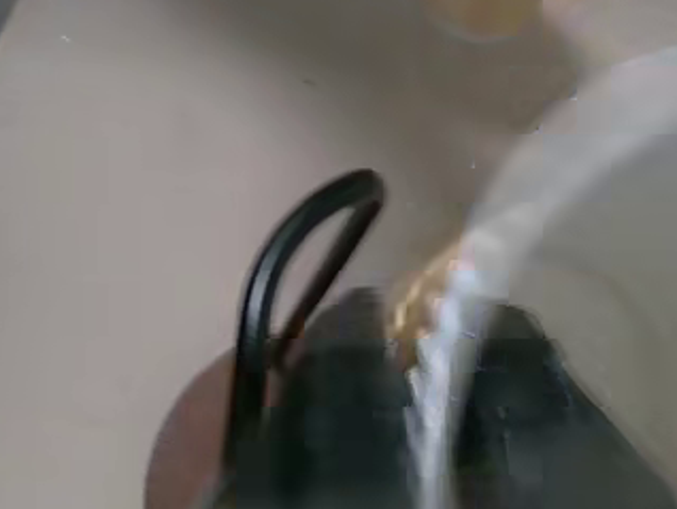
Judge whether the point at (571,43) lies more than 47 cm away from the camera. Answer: no
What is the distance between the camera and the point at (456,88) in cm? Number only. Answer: 34.8
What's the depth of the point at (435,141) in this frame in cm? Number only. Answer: 33.2
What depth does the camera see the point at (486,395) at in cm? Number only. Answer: 6.5
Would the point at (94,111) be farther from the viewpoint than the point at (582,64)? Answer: no
